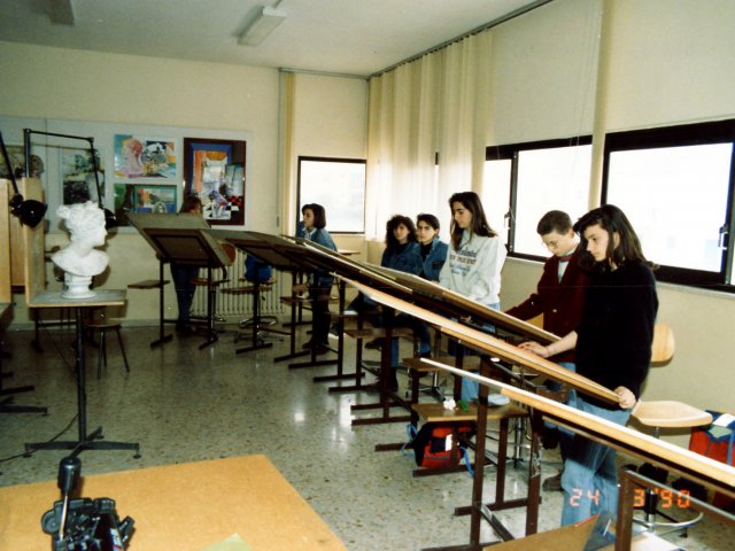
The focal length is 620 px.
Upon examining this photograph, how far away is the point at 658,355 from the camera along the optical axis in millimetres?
3264

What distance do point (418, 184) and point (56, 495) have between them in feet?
18.2

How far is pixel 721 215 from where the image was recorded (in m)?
3.52

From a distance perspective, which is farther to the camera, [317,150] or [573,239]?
[317,150]

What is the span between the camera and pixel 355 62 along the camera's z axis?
284 inches

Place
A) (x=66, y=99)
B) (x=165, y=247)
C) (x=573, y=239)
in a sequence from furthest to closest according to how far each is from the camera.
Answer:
(x=66, y=99), (x=165, y=247), (x=573, y=239)

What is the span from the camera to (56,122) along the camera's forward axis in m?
6.86

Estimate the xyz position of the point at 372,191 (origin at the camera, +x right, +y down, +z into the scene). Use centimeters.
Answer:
(7, -109, 796)

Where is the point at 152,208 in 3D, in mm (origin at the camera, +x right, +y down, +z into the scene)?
(-2553, -796, 7324)

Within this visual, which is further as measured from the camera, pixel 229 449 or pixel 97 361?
pixel 97 361

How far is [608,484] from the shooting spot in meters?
2.51

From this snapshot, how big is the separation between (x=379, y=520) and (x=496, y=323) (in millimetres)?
1501

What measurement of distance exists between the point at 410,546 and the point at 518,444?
1169mm

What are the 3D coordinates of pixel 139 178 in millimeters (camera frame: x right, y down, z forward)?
(-2682, -1142, 7270)

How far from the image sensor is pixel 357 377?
4.99 metres

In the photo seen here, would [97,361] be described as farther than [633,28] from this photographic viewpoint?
Yes

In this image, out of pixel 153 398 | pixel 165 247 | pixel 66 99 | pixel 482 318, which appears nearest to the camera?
pixel 482 318

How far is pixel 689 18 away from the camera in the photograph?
3.59m

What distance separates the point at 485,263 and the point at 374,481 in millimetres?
1511

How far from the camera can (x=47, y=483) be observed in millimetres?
1575

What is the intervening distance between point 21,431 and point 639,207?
4.27m

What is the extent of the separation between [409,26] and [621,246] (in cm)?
402

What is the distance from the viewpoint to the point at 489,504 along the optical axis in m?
3.12
